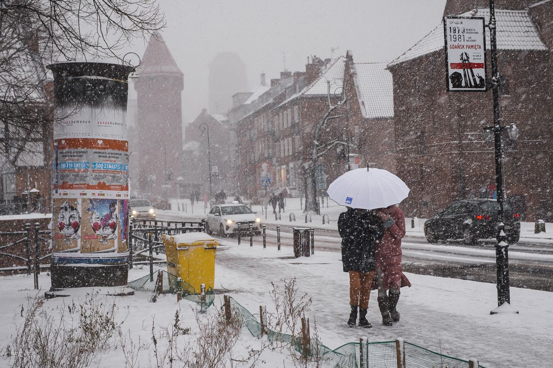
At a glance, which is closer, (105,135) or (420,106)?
(105,135)

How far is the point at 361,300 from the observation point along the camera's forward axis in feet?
25.6

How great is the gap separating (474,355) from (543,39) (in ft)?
112

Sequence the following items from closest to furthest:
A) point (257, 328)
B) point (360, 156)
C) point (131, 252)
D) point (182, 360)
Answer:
point (182, 360), point (257, 328), point (131, 252), point (360, 156)

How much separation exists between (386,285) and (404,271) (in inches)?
251

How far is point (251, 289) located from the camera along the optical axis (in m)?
11.4

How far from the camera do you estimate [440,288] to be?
11.0 m

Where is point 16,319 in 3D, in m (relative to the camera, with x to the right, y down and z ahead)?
(-3.83, 1.99, 8.36)

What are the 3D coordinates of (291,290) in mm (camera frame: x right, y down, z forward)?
(216, 1550, 8281)

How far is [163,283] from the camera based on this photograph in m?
10.8

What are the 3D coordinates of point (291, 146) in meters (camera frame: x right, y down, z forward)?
(1.70, -4.28, 65.06)

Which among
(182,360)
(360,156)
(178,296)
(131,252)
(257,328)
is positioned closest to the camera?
(182,360)

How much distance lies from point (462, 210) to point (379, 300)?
14800 millimetres

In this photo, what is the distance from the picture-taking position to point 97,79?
10281 mm

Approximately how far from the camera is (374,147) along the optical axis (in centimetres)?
5231

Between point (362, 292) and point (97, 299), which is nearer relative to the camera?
point (362, 292)

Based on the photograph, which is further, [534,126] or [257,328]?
[534,126]

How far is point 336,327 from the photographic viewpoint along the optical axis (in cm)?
792

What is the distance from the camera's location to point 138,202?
41.3 meters

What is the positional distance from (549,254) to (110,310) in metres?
13.2

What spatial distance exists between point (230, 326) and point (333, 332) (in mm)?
1474

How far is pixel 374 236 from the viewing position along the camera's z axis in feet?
24.8

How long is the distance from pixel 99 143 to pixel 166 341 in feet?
15.5
